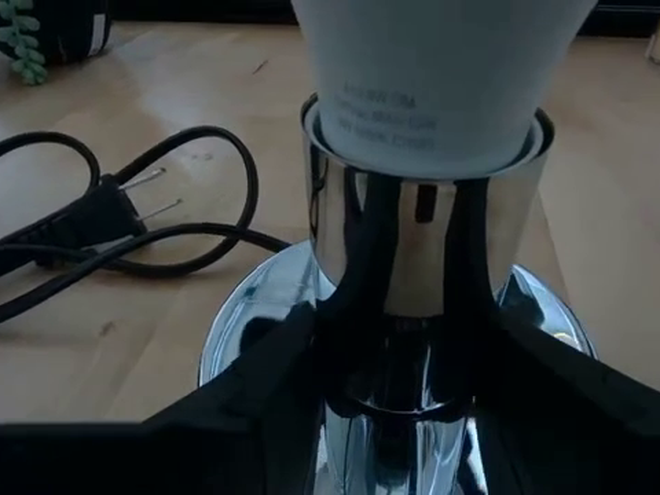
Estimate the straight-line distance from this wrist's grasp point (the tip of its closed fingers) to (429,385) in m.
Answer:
0.023

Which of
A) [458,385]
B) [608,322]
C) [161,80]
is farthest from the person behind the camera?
[161,80]

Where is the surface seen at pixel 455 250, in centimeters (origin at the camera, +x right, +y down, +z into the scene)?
(2.1, 0.1, 7.2)

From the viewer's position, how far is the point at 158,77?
0.978ft

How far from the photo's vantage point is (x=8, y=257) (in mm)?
160

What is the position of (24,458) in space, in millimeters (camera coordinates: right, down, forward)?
(-24, 17, 37)

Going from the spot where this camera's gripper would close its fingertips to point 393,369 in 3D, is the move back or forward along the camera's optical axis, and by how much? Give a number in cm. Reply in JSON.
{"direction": "back", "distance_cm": 2.3}

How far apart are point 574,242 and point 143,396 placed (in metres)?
0.148

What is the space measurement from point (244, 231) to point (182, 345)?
45 mm

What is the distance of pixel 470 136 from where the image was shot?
2.45 inches

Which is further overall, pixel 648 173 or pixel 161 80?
pixel 161 80

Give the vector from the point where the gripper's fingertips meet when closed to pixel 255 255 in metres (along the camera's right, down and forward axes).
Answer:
(-0.044, -0.017, 0.052)

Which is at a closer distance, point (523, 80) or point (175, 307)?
point (523, 80)

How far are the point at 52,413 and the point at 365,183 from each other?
0.346 ft

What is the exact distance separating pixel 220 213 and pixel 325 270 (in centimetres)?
10.9

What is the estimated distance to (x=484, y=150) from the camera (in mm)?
65

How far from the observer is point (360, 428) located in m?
0.093

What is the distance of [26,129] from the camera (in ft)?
0.810

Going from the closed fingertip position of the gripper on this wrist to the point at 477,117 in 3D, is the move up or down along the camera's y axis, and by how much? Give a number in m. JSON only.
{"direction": "up", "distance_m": 0.038}

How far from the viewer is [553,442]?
70 millimetres

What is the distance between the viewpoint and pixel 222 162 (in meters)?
0.212

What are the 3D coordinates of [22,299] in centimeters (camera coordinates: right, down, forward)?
(-9.4, 1.6, 14.2)

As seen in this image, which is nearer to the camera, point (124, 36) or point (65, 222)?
point (65, 222)

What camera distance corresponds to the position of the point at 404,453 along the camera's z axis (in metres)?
0.091

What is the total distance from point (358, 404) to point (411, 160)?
0.053 meters

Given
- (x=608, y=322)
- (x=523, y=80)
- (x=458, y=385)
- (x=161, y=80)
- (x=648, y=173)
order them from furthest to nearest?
(x=161, y=80) → (x=648, y=173) → (x=608, y=322) → (x=458, y=385) → (x=523, y=80)
